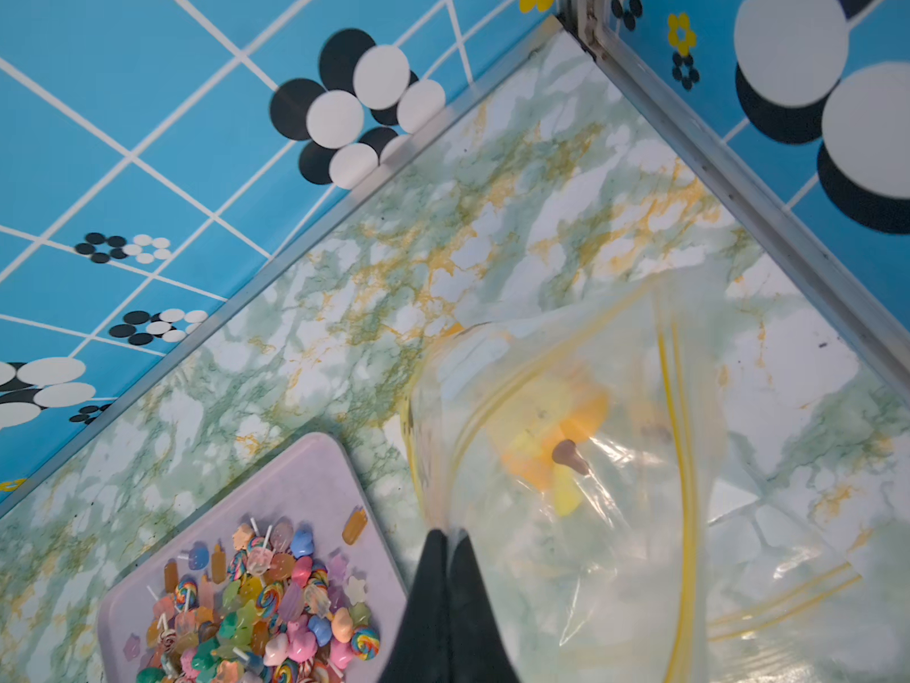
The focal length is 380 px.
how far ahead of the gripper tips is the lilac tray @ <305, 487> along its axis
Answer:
About 20.3 centimeters.
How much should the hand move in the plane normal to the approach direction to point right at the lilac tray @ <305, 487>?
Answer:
It's 12.7 centimeters to the left and 20.0 centimeters down.
